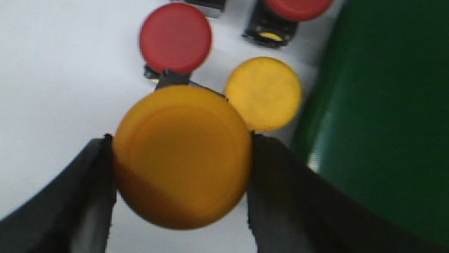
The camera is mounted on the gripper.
<question>If two balls were rolled at equal speed straight from the camera, one to the red button at 176,32 and one to the yellow button at 182,144, which object would be hit first, the red button at 176,32 or the yellow button at 182,144?
[A] the yellow button
[B] the red button</question>
<answer>A</answer>
<question>Ranking the objects by how close they appear to the image's bottom edge, closest first, does the red button at 176,32 rank above the yellow button at 182,144?
[A] no
[B] yes</question>
<answer>A</answer>
<question>A caption banner slides in from one edge of the photo. From which edge, top or bottom, must it come to cover the yellow button at 182,144 before the red button at 176,32?
[A] bottom
[B] top</question>
<answer>A</answer>
<question>If someone said the red button at 176,32 is nearer the camera than the yellow button at 182,144, would they be wrong or right?
[A] wrong
[B] right</question>
<answer>A</answer>
